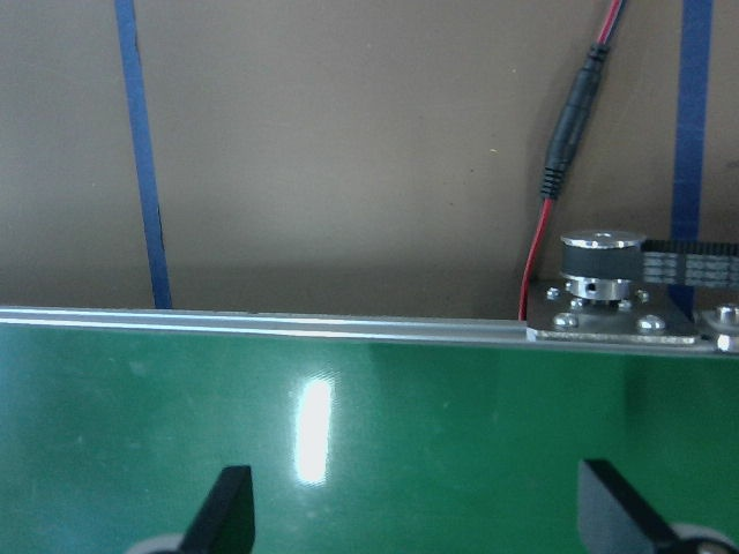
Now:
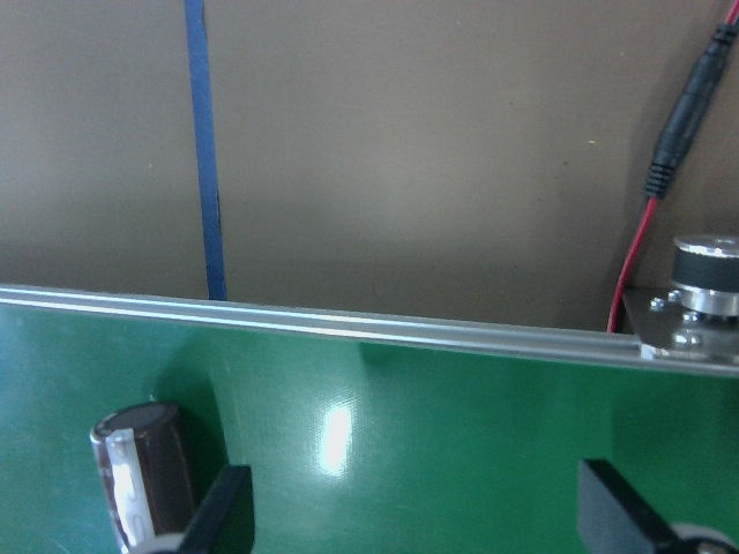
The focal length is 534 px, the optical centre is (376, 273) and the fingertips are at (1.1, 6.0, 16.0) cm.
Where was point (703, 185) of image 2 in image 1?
[592, 184]
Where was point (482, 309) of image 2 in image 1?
[408, 307]
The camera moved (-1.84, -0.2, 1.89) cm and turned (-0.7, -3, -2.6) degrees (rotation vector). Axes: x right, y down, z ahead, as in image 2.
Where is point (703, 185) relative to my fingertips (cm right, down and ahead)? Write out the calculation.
In image 1: (592, 184)
Lens distortion: small
Corrected for the turn = (592, 184) rotated by (0.7, 3, 2.6) degrees = (630, 186)
Disparity in x = 630 - 703 = -73 px
Pixels from centre = 630 - 376 = 254 px
Depth = (focal length * move right - pixels from centre * move ahead) / disparity = (534 * (-1.84) - 254 * 1.89) / (-73) = (-982.56 - 480.06) / (-73) = -1462.62 / (-73) = 20.0 cm
Right of the camera = (x - centre x) * depth / focal length = (703 - 376) * 20.0 / 534 = 12.2 cm
Down from the camera = (y - centre y) * depth / focal length = (185 - 273) * 20.0 / 534 = -3.3 cm
From the fingertips = (right, down, depth) - fingertips = (12.2, -3.3, 20.0) - (1.1, 6.0, 16.0) = (11.1, -9.3, 4.0) cm
Between the fingers? no
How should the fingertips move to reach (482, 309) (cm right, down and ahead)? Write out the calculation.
In image 1: (408, 307)
Lens distortion: small
Corrected for the turn = (408, 307) rotated by (0.7, 3, 2.6) degrees = (435, 303)
Disparity in x = 435 - 482 = -47 px
Pixels from centre = 435 - 376 = 59 px
Depth = (focal length * move right - pixels from centre * move ahead) / disparity = (534 * (-1.84) - 59 * 1.89) / (-47) = (-982.56 - 111.51) / (-47) = -1094.07 / (-47) = 23.3 cm
Right of the camera = (x - centre x) * depth / focal length = (482 - 376) * 23.3 / 534 = 4.6 cm
Down from the camera = (y - centre y) * depth / focal length = (309 - 273) * 23.3 / 534 = 1.6 cm
From the fingertips = (right, down, depth) - fingertips = (4.6, 1.6, 23.3) - (1.1, 6.0, 16.0) = (3.5, -4.4, 7.3) cm
Between the fingers? no
